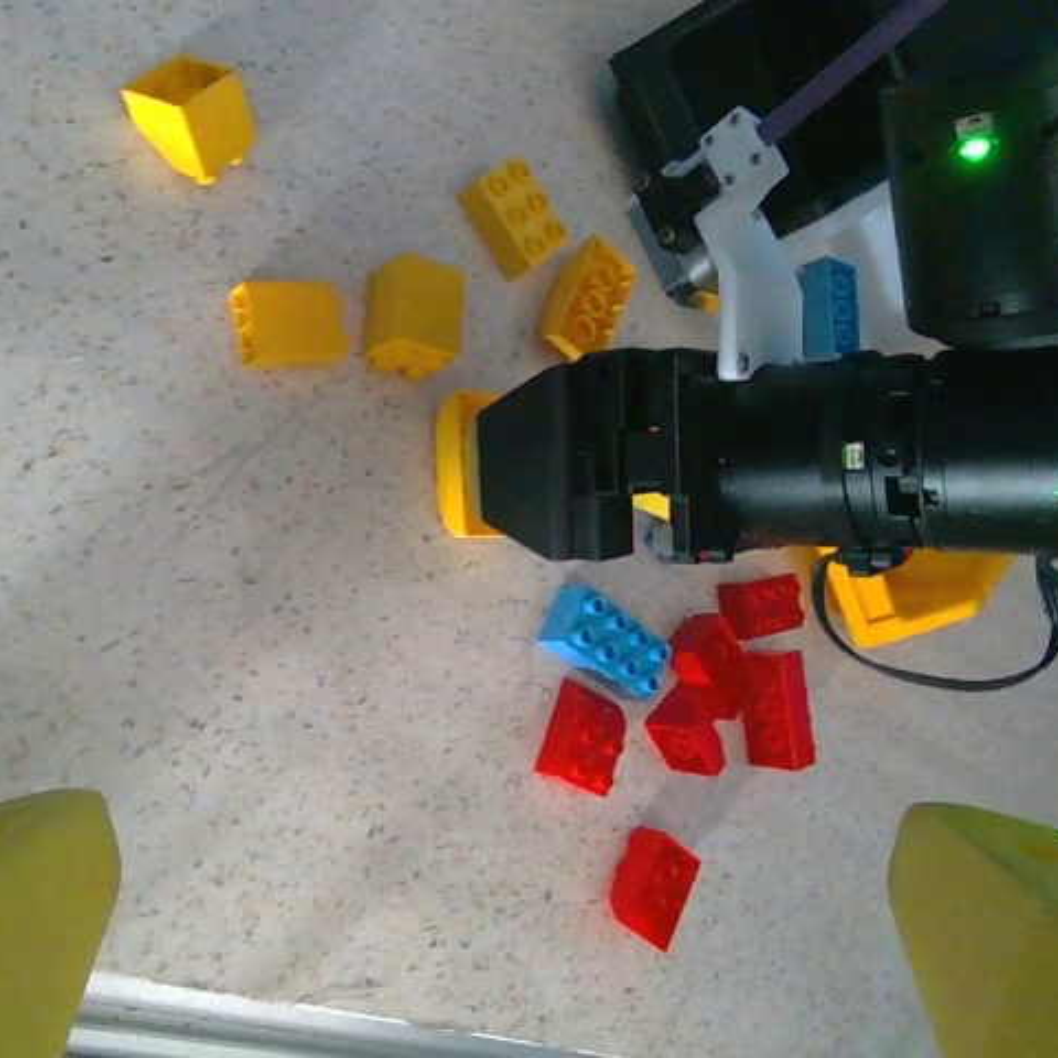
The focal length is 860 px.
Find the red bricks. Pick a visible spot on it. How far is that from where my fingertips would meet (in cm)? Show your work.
Where the fingertips would meet: pixel (500, 843), depth ~ 9.3 cm
Red bricks: pixel (688, 717), depth ~ 42.8 cm
Ahead = object depth - fingertip depth = 42.8 - 9.3 = 33.5 cm
Right of the fingertips ~ 9.8 cm
Down from the fingertips ~ 6.0 cm
Straight-line distance = sqrt(ahead**2 + right**2 + down**2) = sqrt(33.5**2 + 9.8**2 + 6.0**2) = 35.4 cm
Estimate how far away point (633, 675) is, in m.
0.41
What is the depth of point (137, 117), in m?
0.32
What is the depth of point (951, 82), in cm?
17.9
